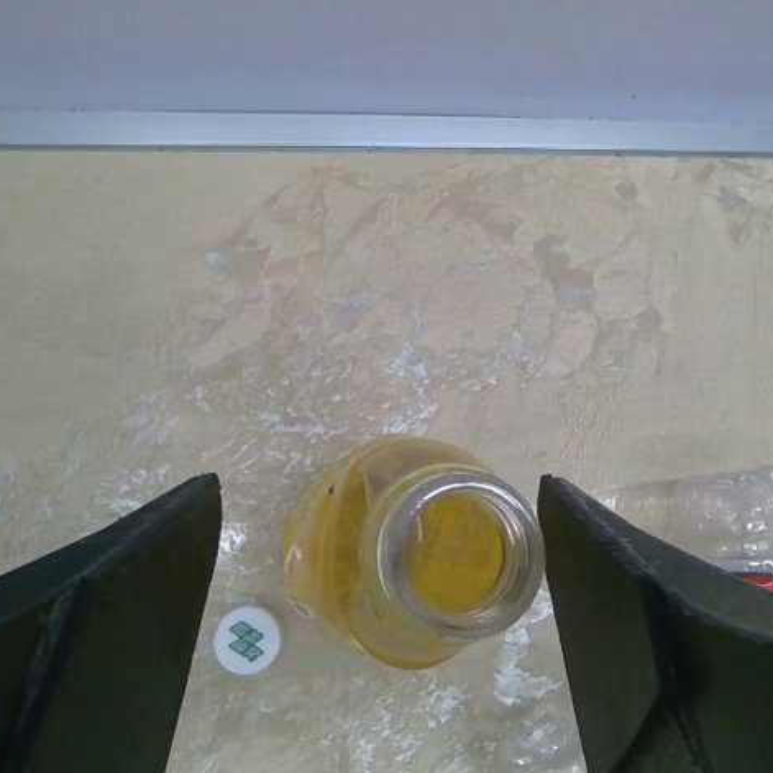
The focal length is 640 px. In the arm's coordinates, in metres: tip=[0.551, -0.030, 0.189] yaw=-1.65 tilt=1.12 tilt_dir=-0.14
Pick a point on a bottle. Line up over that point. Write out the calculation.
Bottle: pixel (747, 522)
Where the gripper would land: (344, 528)
Offset right in the picture ≈ 0.174 m
Offset up in the picture ≈ 0.001 m
Picture right, in the arm's axes = (cos(yaw), sin(yaw)) = (cos(-1.65), sin(-1.65)) = (-0.079, -0.997)
Picture up, in the arm's axes = (-sin(yaw), cos(yaw)) = (0.997, -0.079)
Move = offset right * picture right + offset up * picture up = 0.174 * (-0.079, -0.997) + 0.001 * (0.997, -0.079) = (-0.013, -0.174) m
Target = tip + move = (0.551, -0.030) + (-0.013, -0.174) = (0.538, -0.204) m
Length of the move = sqrt((-0.013)^2 + (-0.174)^2) = 0.174 m
Lined up before the move (within 0.02 m)? 0.174 >= 0.02, so no
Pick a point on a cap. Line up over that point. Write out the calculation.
Cap: pixel (246, 642)
Where the gripper would land: (344, 528)
Offset right in the picture ≈ -0.041 m
Offset up in the picture ≈ -0.050 m
Picture right, in the arm's axes = (cos(yaw), sin(yaw)) = (cos(-1.65), sin(-1.65)) = (-0.079, -0.997)
Picture up, in the arm's axes = (-sin(yaw), cos(yaw)) = (0.997, -0.079)
Move = offset right * picture right + offset up * picture up = -0.041 * (-0.079, -0.997) + (-0.050) * (0.997, -0.079) = (-0.047, 0.045) m
Target = tip + move = (0.551, -0.030) + (-0.047, 0.045) = (0.504, 0.015) m
Length of the move = sqrt((-0.047)^2 + 0.045^2) = 0.065 m
Lined up before the move (within 0.02 m)? 0.065 >= 0.02, so no
